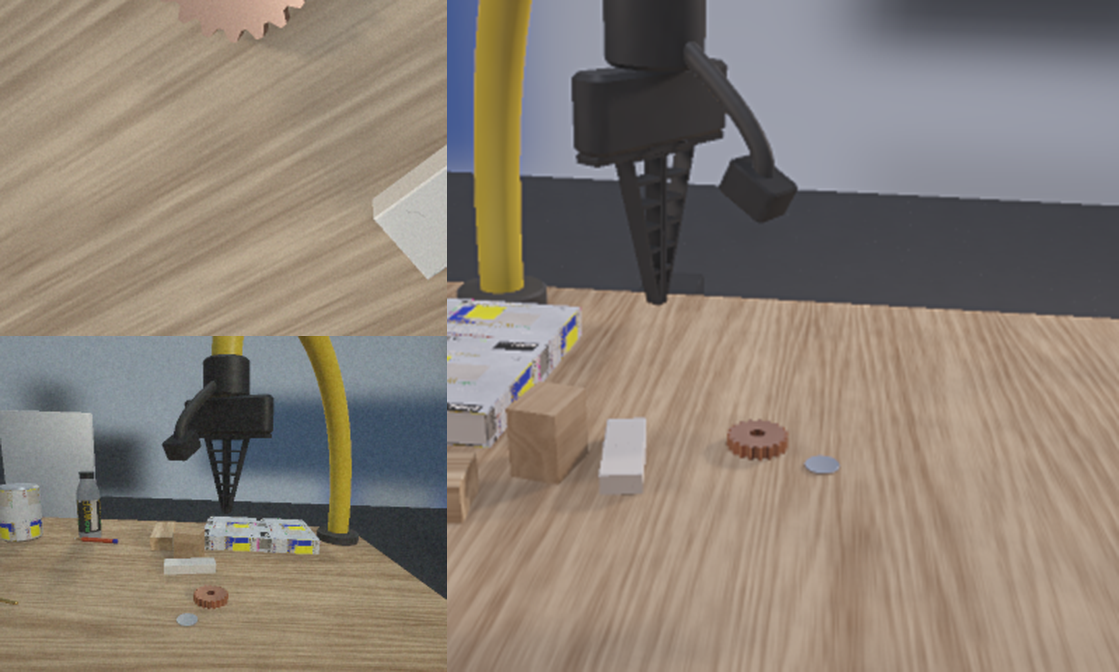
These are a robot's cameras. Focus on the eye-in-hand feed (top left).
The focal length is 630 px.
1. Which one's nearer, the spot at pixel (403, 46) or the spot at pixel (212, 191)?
spot at pixel (403, 46)
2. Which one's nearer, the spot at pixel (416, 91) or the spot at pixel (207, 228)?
spot at pixel (416, 91)
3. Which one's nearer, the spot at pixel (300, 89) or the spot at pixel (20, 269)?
spot at pixel (300, 89)
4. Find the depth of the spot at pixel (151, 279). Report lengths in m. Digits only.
0.234
